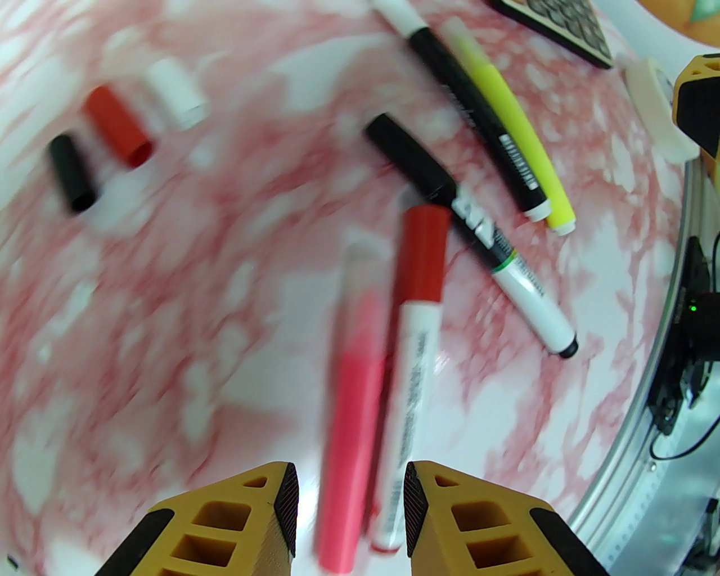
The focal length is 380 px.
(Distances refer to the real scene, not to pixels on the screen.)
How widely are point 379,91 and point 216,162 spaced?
0.080m

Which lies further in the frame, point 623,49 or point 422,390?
point 623,49

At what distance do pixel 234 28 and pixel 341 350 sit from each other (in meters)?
0.152

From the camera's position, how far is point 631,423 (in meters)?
0.202

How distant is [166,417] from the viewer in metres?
0.120

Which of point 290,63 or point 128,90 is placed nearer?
point 128,90

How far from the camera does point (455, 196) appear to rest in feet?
0.481

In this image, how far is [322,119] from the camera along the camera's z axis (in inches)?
5.78

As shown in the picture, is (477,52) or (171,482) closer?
(171,482)

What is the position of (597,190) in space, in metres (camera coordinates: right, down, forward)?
(0.163, -0.065, 0.201)

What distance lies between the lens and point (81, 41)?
4.45 inches

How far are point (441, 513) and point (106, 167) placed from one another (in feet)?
0.513

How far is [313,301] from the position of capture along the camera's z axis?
5.51 inches

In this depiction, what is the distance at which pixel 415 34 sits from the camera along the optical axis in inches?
6.03

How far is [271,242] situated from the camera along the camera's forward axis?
0.137m

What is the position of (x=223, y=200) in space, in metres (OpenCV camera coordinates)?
(-0.046, -0.033, 0.133)

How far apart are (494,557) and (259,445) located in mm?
94
